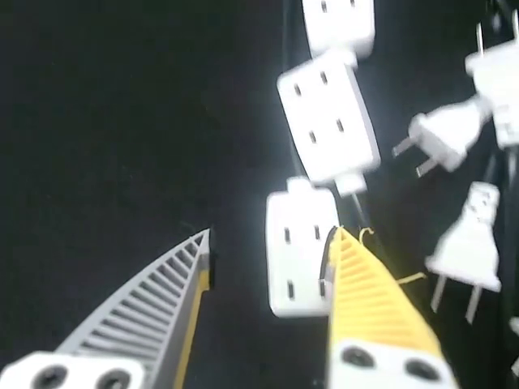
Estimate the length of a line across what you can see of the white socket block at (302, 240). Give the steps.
Physical size: about 5.3 cm
Edge pixels: (302, 177), (302, 316)
Size in pixels = 316 - 177 = 139 px
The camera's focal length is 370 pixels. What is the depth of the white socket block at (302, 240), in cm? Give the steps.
Depth = focal length * physical size / size in pixels = 370 * 5.3 / 139 = 14.1 cm
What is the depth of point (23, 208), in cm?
20.5
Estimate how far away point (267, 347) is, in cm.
15.6
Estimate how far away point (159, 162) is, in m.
0.19
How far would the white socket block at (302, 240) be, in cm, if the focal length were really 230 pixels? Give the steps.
Depth = focal length * physical size / size in pixels = 230 * 5.3 / 139 = 8.8 cm
